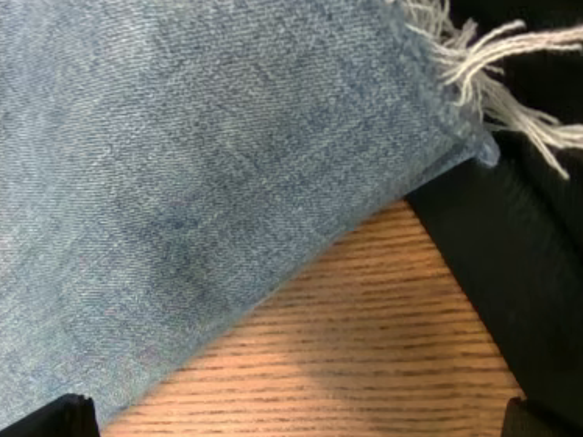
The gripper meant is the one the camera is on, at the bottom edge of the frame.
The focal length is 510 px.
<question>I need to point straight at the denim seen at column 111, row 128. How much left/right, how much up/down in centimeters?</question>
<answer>4.3 cm left / 4.5 cm up</answer>
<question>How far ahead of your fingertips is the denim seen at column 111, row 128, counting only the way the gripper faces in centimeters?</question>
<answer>4.2 cm</answer>
